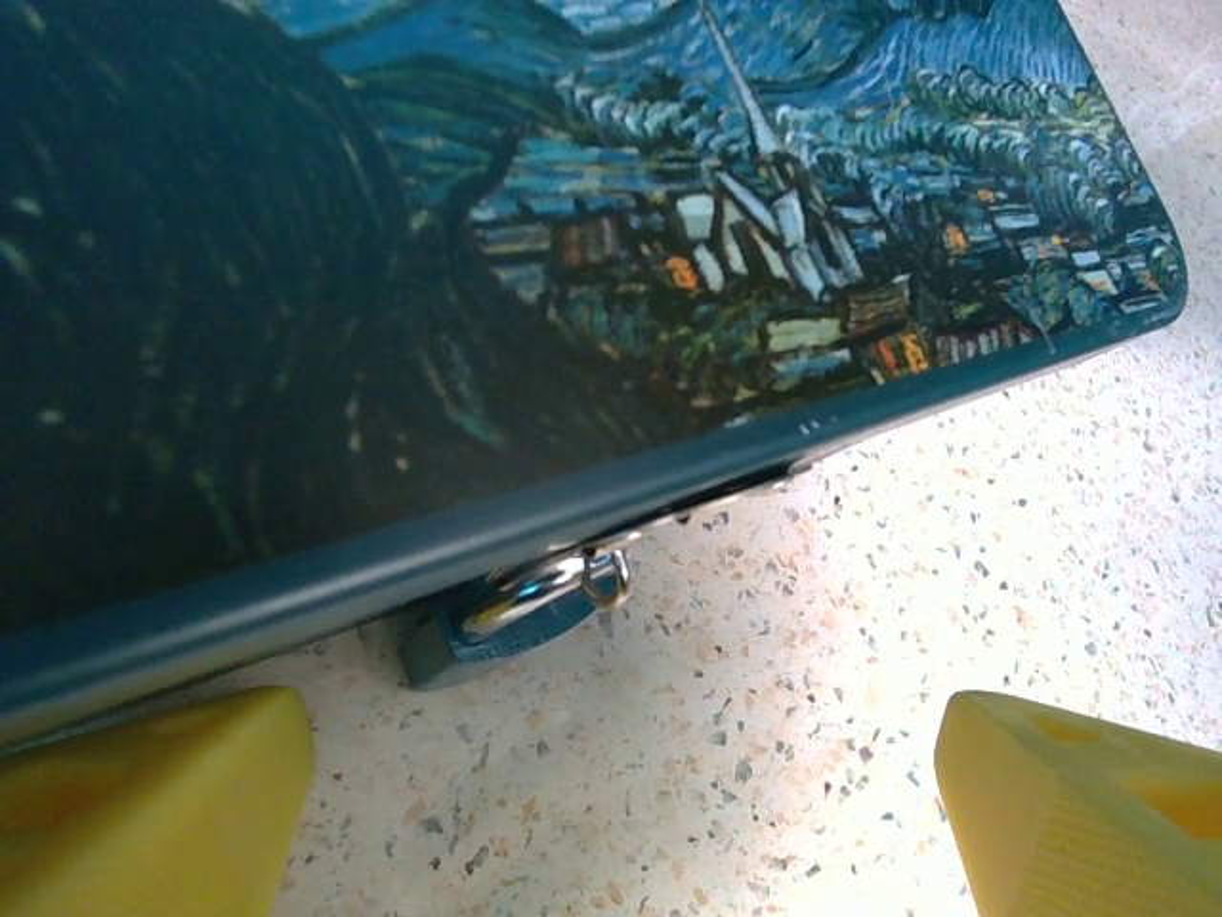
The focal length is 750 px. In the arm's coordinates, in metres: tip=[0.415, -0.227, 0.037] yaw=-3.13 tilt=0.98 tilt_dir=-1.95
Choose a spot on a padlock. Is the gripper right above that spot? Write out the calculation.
Padlock: pixel (501, 621)
Spot straight below the gripper: (539, 737)
Offset right in the image ≈ -0.015 m
Offset up in the image ≈ 0.013 m
Image right, in the arm's axes = (cos(yaw), sin(yaw)) = (cos(-3.13), sin(-3.13)) = (-1.000, -0.012)
Image up, in the arm's axes = (-sin(yaw), cos(yaw)) = (0.012, -1.000)
Move = offset right × image right + offset up × image up = -0.015 × (-1.000, -0.012) + 0.013 × (0.012, -1.000) = (0.015, -0.013) m
Goal = tip + move = (0.415, -0.227) + (0.015, -0.013) = (0.430, -0.240) m
Distance to move = √(0.015² + (-0.013)²) = 0.01985 m
Lined up (within 0.02 m)? 0.01985 < 0.02, so yes
